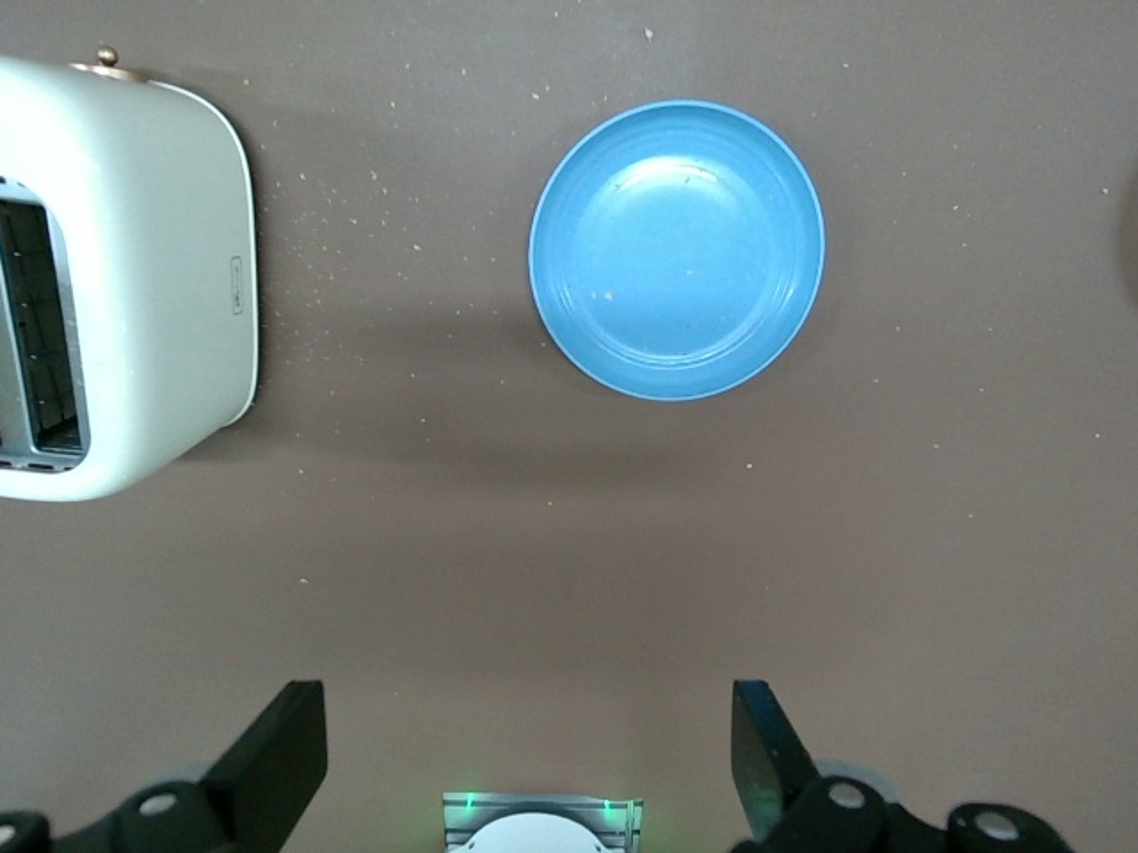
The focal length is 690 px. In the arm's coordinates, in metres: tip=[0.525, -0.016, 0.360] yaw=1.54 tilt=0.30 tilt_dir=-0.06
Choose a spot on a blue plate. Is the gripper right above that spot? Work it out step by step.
Blue plate: pixel (680, 249)
Where the gripper would land: (563, 336)
Error right in the picture ~ 0.081 m
Error up in the picture ~ 0.057 m
Picture right, in the arm's axes = (cos(yaw), sin(yaw)) = (cos(1.54), sin(1.54)) = (0.031, 1.000)
Picture up, in the arm's axes = (-sin(yaw), cos(yaw)) = (-1.000, 0.031)
Move = error right * picture right + error up * picture up = 0.081 * (0.031, 1.000) + 0.057 * (-1.000, 0.031) = (-0.054, 0.083) m
Goal = tip + move = (0.525, -0.016) + (-0.054, 0.083) = (0.471, 0.067) m
Distance to move = sqrt((-0.054)**2 + 0.083**2) = 0.099 m
Lined up (within 0.02 m)? 0.099 >= 0.02, so no
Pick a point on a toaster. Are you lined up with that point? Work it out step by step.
Toaster: pixel (125, 286)
Where the gripper would land: (563, 336)
Error right in the picture ~ -0.215 m
Error up in the picture ~ 0.063 m
Picture right, in the arm's axes = (cos(yaw), sin(yaw)) = (cos(1.54), sin(1.54)) = (0.031, 1.000)
Picture up, in the arm's axes = (-sin(yaw), cos(yaw)) = (-1.000, 0.031)
Move = error right * picture right + error up * picture up = -0.215 * (0.031, 1.000) + 0.063 * (-1.000, 0.031) = (-0.070, -0.213) m
Goal = tip + move = (0.525, -0.016) + (-0.070, -0.213) = (0.455, -0.229) m
Distance to move = sqrt((-0.070)**2 + (-0.213)**2) = 0.224 m
Lined up (within 0.02 m)? 0.224 >= 0.02, so no
